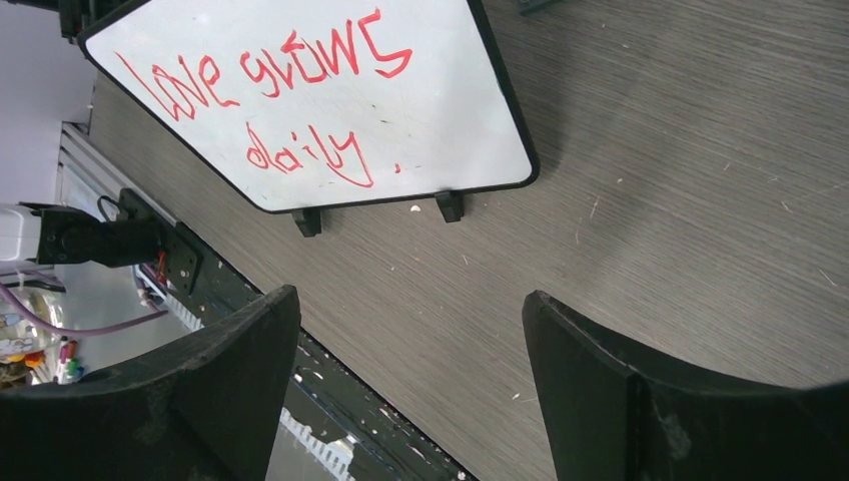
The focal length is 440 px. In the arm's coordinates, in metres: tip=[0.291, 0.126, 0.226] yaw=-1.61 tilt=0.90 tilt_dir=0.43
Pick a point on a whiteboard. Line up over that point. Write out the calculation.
Whiteboard: pixel (331, 97)
Where the gripper would land: (550, 246)
Error right in the image ~ -0.124 m
Error up in the image ~ 0.104 m
Image right, in the arm's axes = (cos(yaw), sin(yaw)) = (cos(-1.61), sin(-1.61)) = (-0.039, -0.999)
Image up, in the arm's axes = (-sin(yaw), cos(yaw)) = (0.999, -0.039)
Move = error right * image right + error up * image up = -0.124 * (-0.039, -0.999) + 0.104 * (0.999, -0.039) = (0.109, 0.120) m
New position = tip + move = (0.291, 0.126) + (0.109, 0.120) = (0.400, 0.246) m
Distance to move = sqrt(0.109**2 + 0.120**2) = 0.162 m
Already lined up (within 0.02 m)? 0.162 >= 0.02, so no
